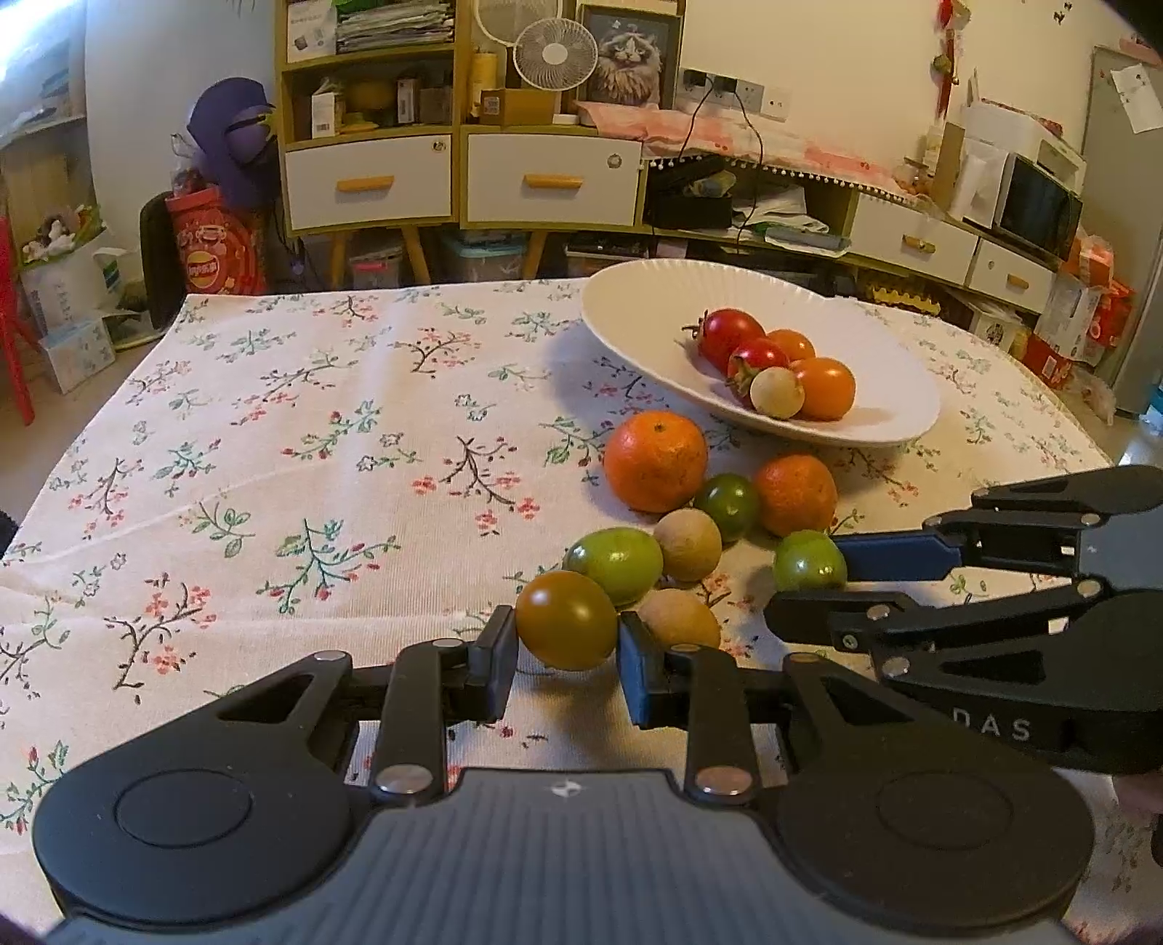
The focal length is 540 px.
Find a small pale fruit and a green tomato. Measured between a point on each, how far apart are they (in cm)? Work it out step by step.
Small pale fruit: at (688, 536), depth: about 19.1 cm
Green tomato: at (809, 563), depth: about 16.8 cm
Offset in the image plane: about 3.9 cm
Depth offset = 19.1 - 16.8 = 2.3 cm
Straight-line distance = sqrt(offset in the image plane^2 + depth offset^2) = sqrt(3.9^2 + 2.3^2) = 4.5 cm
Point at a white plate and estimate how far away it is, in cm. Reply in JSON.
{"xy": [636, 307], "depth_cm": 30.8}
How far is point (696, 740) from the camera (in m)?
0.070
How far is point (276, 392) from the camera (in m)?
0.270
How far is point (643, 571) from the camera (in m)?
0.181
